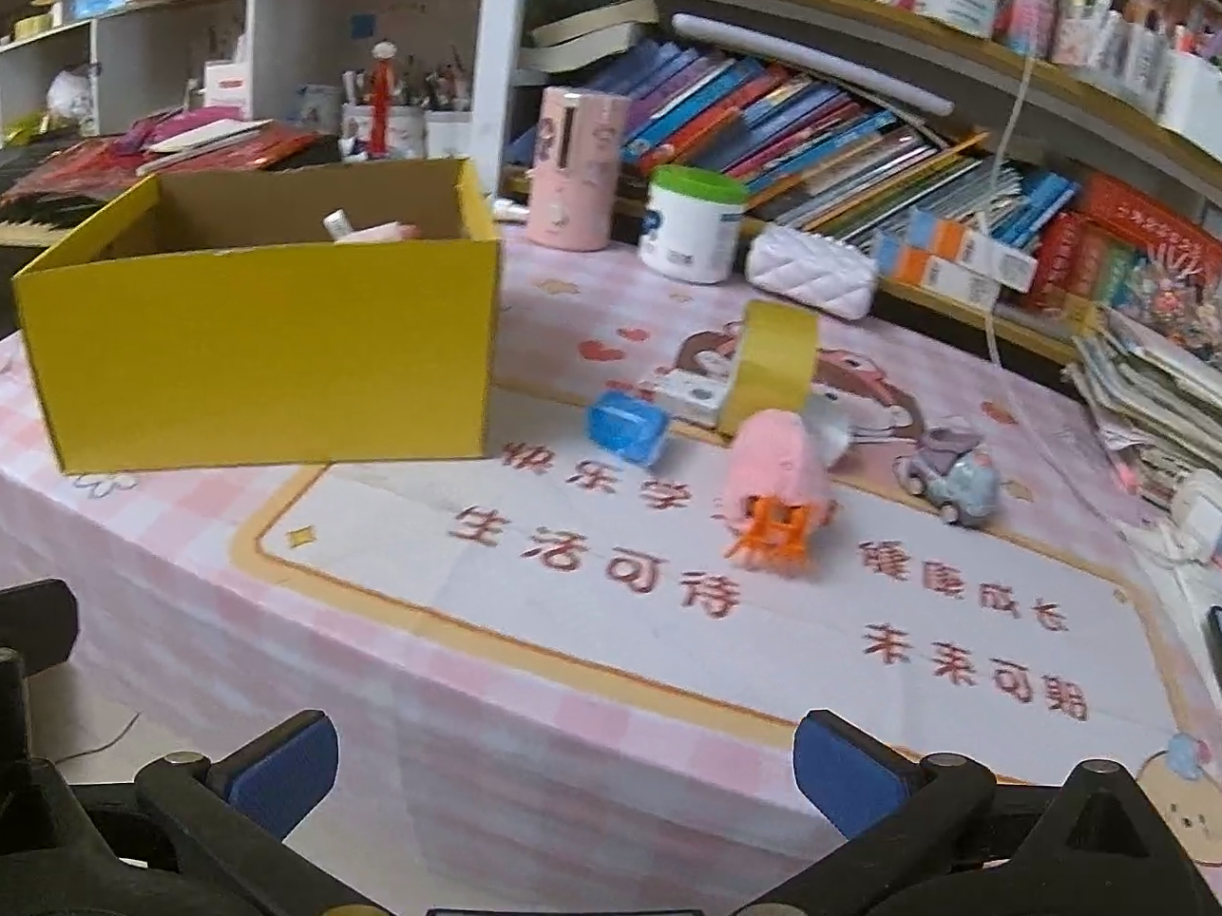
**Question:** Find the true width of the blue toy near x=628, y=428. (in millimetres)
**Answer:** about 47 mm

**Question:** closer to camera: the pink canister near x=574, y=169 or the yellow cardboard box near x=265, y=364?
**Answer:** the yellow cardboard box

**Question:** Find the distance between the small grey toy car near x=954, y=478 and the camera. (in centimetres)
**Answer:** about 37.9 cm

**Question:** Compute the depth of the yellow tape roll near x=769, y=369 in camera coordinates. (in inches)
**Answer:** about 14.4 in

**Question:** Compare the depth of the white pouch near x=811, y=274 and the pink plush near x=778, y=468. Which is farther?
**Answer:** the white pouch

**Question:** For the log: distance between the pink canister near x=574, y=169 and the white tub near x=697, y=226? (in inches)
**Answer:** about 5.2 in

